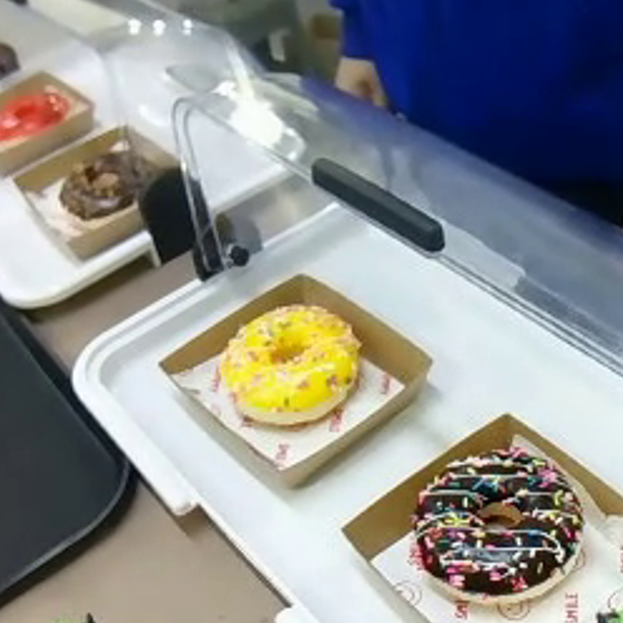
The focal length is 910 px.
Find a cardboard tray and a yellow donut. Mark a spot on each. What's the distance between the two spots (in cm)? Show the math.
Cardboard tray: pixel (388, 345), depth ≈ 60.1 cm
Yellow donut: pixel (292, 357), depth ≈ 60.7 cm
Offset in the image plane ≈ 6.5 cm
Depth offset = 60.7 − 60.1 = 0.6 cm
Total distance = √(offset in the image plane² + depth offset²) = √(6.5² + 0.6²) = 6.5 cm
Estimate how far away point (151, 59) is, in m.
0.624
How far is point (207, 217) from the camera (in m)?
0.638
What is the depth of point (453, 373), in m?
0.615
